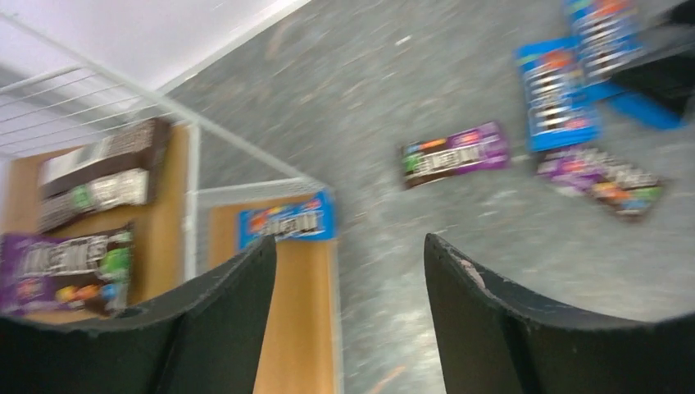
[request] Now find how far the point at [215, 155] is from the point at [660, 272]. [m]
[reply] 0.574 m
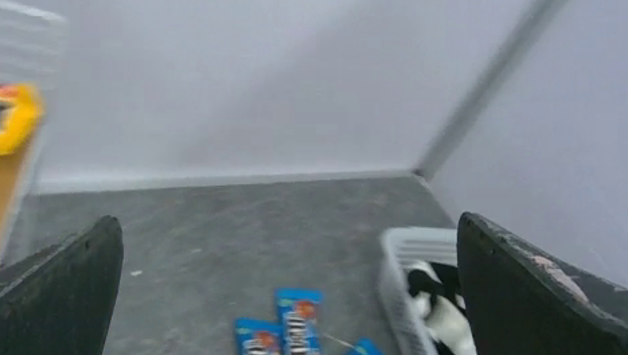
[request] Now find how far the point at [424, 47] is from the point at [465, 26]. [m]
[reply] 0.081 m
